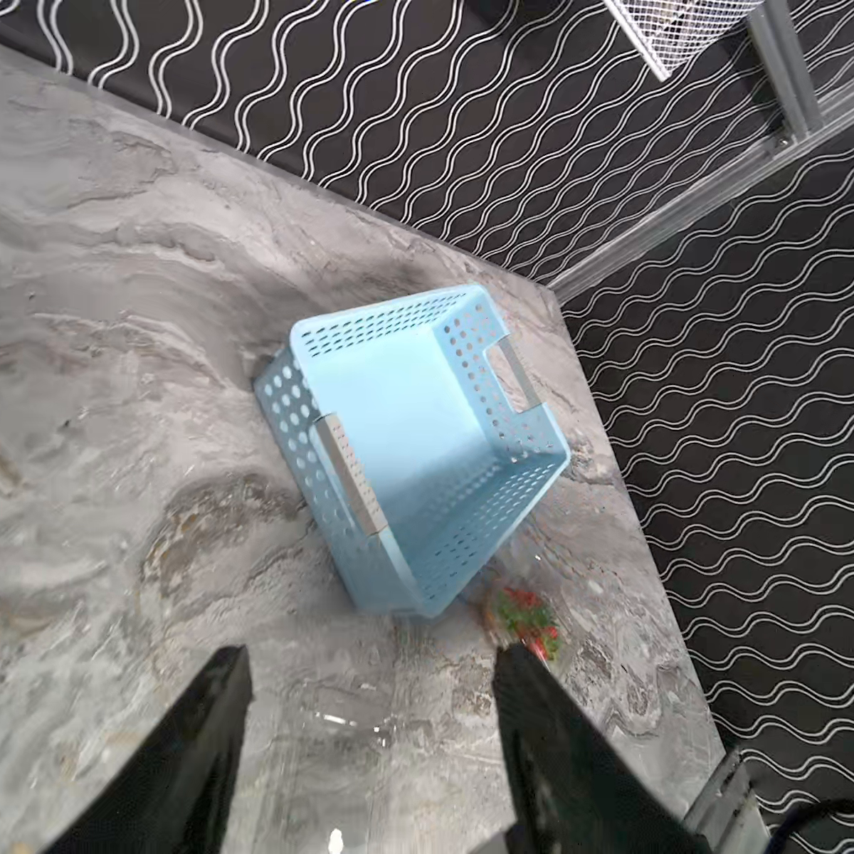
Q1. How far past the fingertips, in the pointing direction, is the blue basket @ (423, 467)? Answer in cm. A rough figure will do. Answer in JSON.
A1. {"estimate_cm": 35}

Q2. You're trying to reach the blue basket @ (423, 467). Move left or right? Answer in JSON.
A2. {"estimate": "right"}

